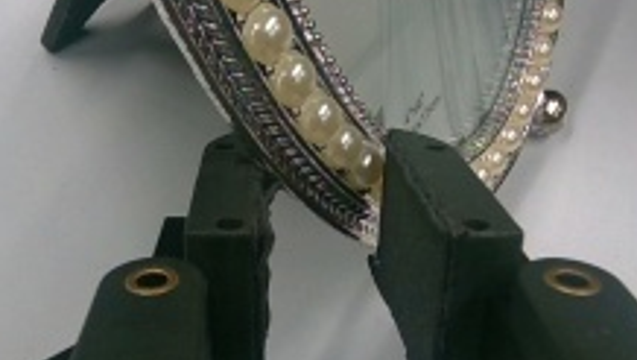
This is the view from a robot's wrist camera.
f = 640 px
Operator: between the surface at (80, 139) and the surface at (287, 314) which is further from camera
A: the surface at (80, 139)
B: the surface at (287, 314)
Robot: A: the surface at (80, 139)
Operator: Is the surface at (59, 30) out past 10 centimeters from the camera?
A: No
B: Yes
Robot: B: Yes
Operator: Estimate the distance from the camera to the surface at (328, 103).
A: 5.4 centimeters
B: 9.3 centimeters
Robot: B: 9.3 centimeters
Operator: Find the distance between the surface at (521, 273) and the surface at (62, 212).
A: 11.5 centimeters
B: 6.0 centimeters
C: 21.9 centimeters
D: 3.2 centimeters
Robot: A: 11.5 centimeters
Operator: What's the range from the camera to the surface at (200, 291)?
A: 7.3 centimeters
B: 15.4 centimeters
Robot: A: 7.3 centimeters
Operator: Tell me how far into the scene the surface at (521, 273) sits, measured from the camera.
A: 7.8 centimeters
B: 5.5 centimeters
Robot: A: 7.8 centimeters
